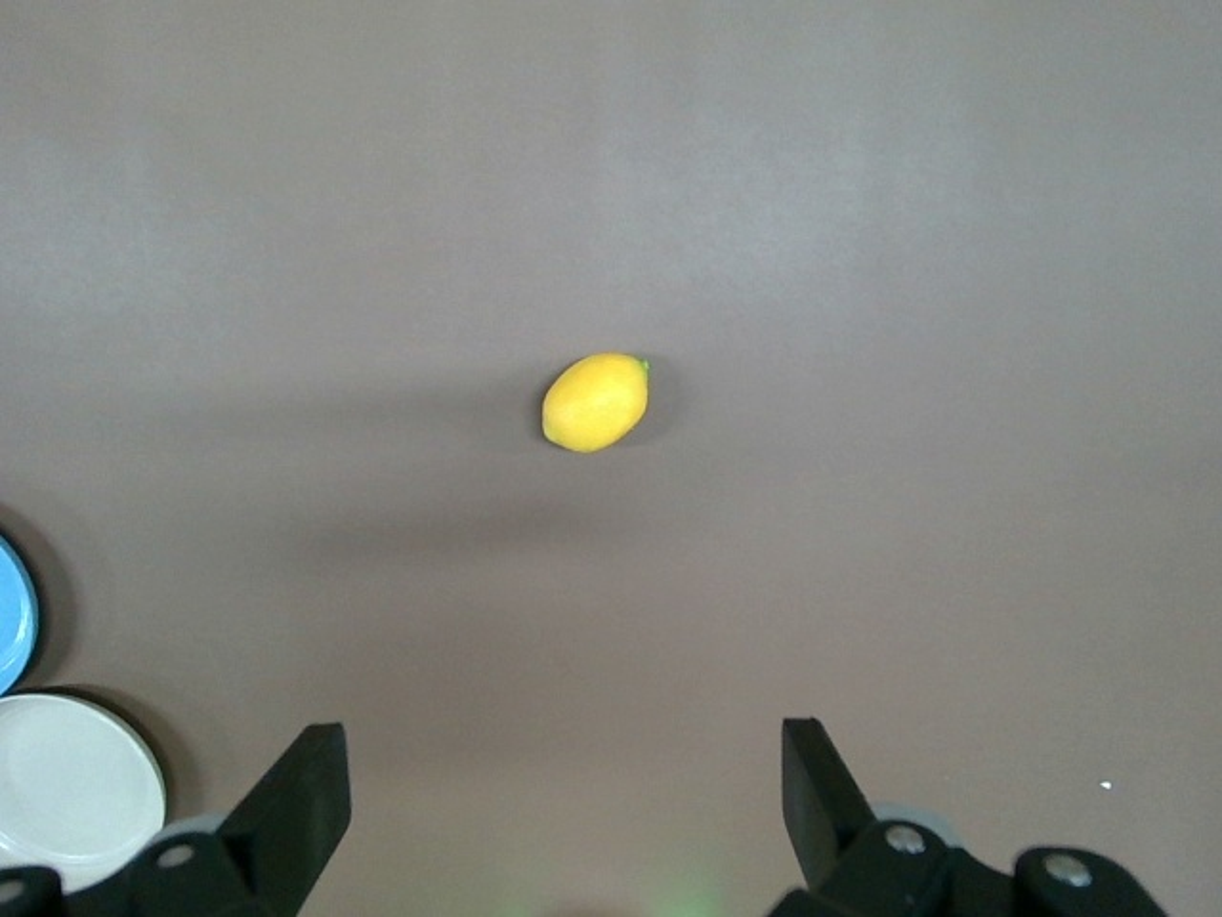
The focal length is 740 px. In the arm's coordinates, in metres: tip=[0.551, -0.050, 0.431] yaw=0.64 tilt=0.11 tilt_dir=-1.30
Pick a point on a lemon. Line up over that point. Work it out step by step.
Lemon: at (596, 402)
Spot straight below the gripper: (615, 429)
Error right in the picture ≈ -0.014 m
Error up in the picture ≈ 0.022 m
Picture right, in the arm's axes = (cos(yaw), sin(yaw)) = (cos(0.64), sin(0.64)) = (0.802, 0.597)
Picture up, in the arm's axes = (-sin(yaw), cos(yaw)) = (-0.597, 0.802)
Move = error right * picture right + error up * picture up = -0.014 * (0.802, 0.597) + 0.022 * (-0.597, 0.802) = (-0.024, 0.009) m
Target = tip + move = (0.551, -0.050) + (-0.024, 0.009) = (0.527, -0.041) m
Distance to move = sqrt((-0.024)^2 + 0.009^2) = 0.026 m
Lined up already (within 0.02 m)? 0.026 >= 0.02, so no
